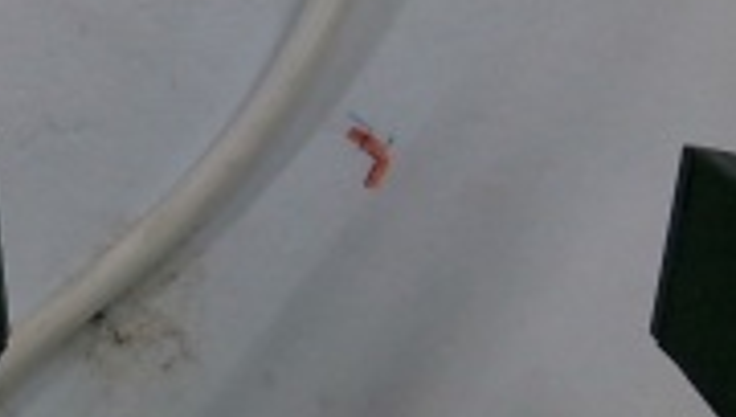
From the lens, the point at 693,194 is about 110 millimeters away.
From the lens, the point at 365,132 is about 164 millimeters away.
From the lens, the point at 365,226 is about 163 millimeters away.
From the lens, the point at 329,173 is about 162 millimeters away.
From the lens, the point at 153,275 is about 157 millimeters away.
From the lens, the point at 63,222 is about 156 millimeters away.
